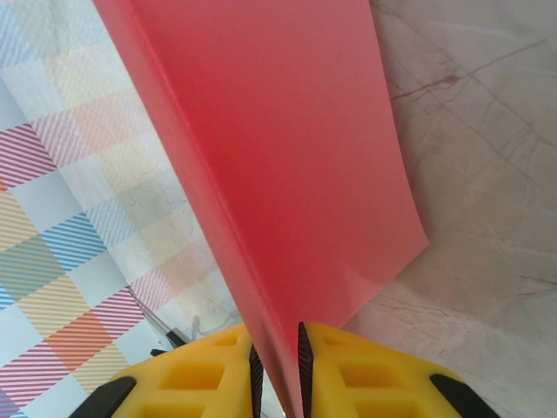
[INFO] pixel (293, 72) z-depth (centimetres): 6.2
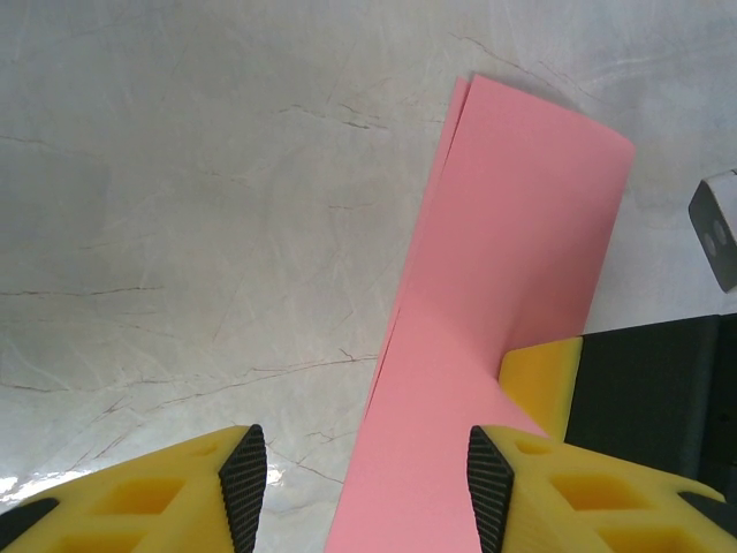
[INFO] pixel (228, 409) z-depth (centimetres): 13.7
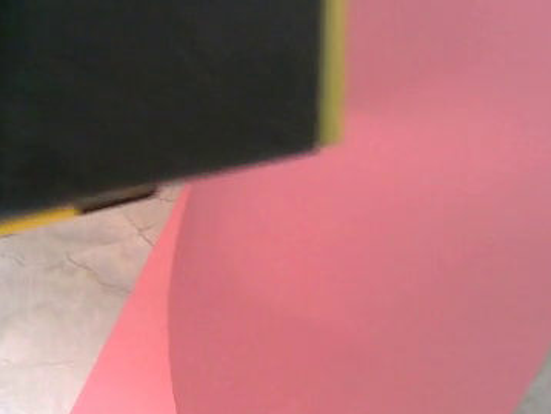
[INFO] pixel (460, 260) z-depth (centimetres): 15.7
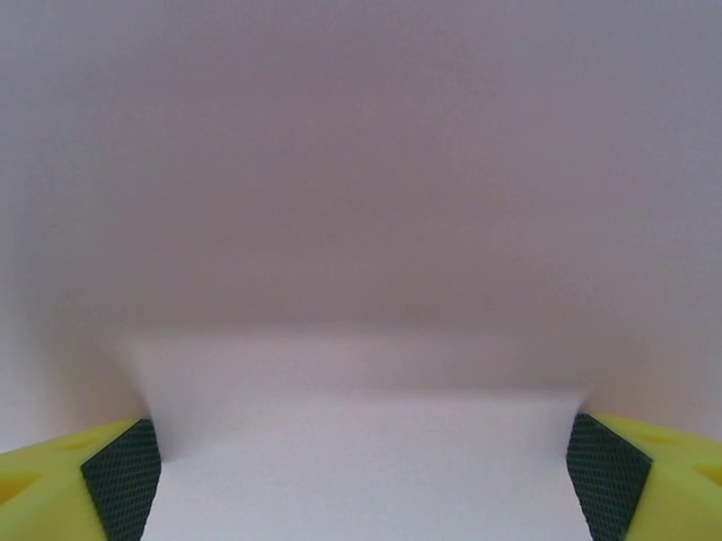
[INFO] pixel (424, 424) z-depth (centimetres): 9.0
